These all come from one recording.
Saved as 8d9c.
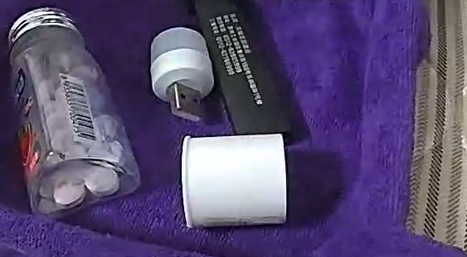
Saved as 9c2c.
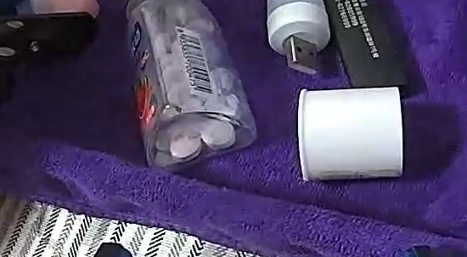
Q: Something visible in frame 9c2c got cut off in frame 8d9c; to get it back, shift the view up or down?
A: down
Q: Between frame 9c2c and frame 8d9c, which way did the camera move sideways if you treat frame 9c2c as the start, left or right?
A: right
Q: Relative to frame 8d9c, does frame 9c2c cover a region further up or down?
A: down
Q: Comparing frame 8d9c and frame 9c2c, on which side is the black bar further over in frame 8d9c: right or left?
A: left
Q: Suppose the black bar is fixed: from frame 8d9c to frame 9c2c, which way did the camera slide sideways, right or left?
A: left
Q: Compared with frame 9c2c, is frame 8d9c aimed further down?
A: no
